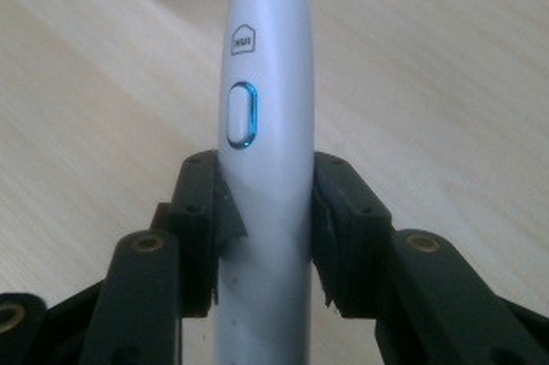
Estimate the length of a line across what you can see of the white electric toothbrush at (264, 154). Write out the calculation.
True size ≈ 2.2 cm
Edge pixels: (219, 154), (311, 156)
Apparent size = sqrt((311 - 219)^2 + (156 - 154)^2) = 92 px
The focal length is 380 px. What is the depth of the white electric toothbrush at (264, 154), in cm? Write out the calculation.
Depth = focal length * true size / apparent size = 380 * 2.2 / 92 = 9.1 cm
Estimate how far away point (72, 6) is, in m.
0.222
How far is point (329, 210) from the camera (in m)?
0.083
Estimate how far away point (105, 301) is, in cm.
5.5
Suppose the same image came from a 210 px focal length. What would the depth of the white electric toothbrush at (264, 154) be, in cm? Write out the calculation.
Depth = focal length * true size / apparent size = 210 * 2.2 / 92 = 5.0 cm
